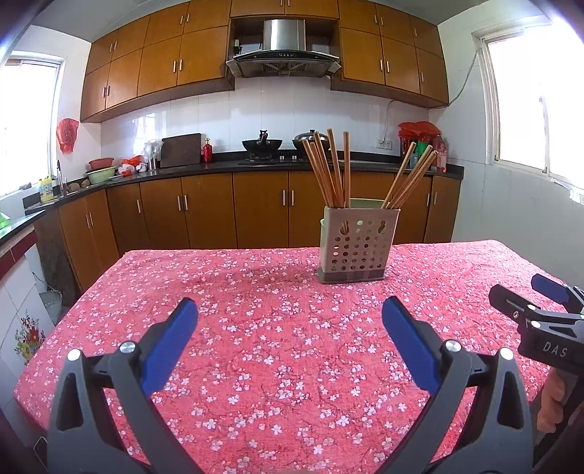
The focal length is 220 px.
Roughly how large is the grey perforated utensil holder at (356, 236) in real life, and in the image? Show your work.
Physical span ≈ 15.5 cm
Opposite edges: (356, 282), (361, 199)
Span in pixels = sqrt((361 - 356)^2 + (282 - 199)^2) = 83 px
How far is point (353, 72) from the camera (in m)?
1.372
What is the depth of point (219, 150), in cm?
187.9
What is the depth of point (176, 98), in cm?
163.6
